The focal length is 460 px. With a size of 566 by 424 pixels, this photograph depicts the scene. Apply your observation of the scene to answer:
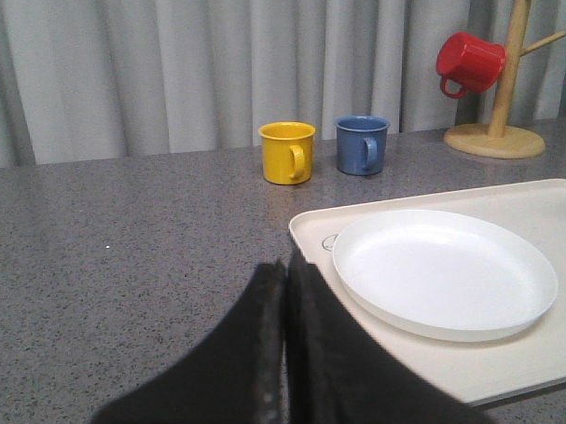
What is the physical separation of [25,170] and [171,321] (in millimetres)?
456

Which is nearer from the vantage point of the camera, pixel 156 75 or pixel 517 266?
pixel 517 266

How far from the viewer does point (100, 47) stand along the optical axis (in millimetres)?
659

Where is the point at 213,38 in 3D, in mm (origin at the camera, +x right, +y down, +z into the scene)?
(-107, -269, 703)

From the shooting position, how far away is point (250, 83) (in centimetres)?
74.3

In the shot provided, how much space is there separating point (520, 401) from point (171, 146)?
60.8 cm

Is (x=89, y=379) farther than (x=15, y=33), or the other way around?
(x=15, y=33)

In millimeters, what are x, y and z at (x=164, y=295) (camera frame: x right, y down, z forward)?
(-102, 72, 400)

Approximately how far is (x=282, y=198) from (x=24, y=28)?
42.6 cm

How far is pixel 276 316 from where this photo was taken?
95 mm

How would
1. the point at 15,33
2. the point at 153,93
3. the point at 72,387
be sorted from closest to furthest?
the point at 72,387 < the point at 15,33 < the point at 153,93

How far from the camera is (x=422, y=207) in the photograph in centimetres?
53.9

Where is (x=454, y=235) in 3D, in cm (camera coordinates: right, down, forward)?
(17.4, 2.4, 46.5)

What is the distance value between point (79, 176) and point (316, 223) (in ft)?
1.204

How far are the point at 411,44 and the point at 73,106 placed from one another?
21.82 inches

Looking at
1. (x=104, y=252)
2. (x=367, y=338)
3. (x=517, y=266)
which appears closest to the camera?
(x=367, y=338)

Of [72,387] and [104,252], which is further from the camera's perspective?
[104,252]

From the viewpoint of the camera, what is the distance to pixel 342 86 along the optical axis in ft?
2.495

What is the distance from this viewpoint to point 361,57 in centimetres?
76.2

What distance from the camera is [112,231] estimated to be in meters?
0.508

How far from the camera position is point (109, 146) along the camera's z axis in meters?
0.718

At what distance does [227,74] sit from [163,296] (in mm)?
448

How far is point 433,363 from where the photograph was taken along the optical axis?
0.322m
